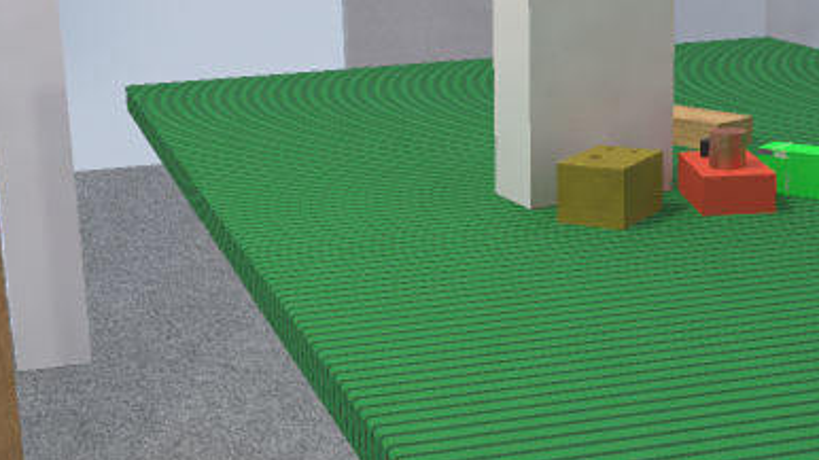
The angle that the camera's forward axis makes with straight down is 76 deg.
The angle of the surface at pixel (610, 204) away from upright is 0 deg.
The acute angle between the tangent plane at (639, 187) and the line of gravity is 0 deg.
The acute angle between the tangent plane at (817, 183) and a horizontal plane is 90 deg.
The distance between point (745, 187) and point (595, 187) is 11.0 centimeters.
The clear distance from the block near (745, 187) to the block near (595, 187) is 2.3 centimeters.
